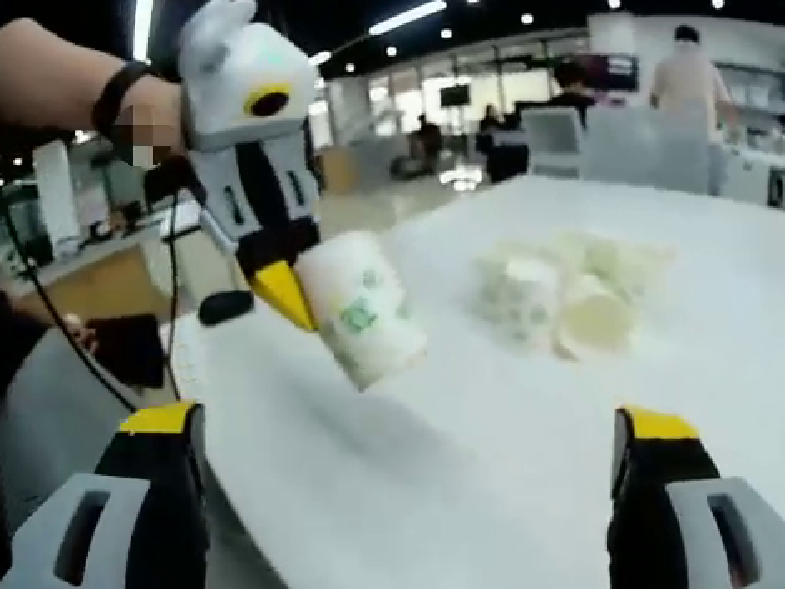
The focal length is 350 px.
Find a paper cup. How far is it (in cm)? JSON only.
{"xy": [356, 295], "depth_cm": 19.7}
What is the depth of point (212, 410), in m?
0.30
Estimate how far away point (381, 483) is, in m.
0.22
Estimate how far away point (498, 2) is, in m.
3.94
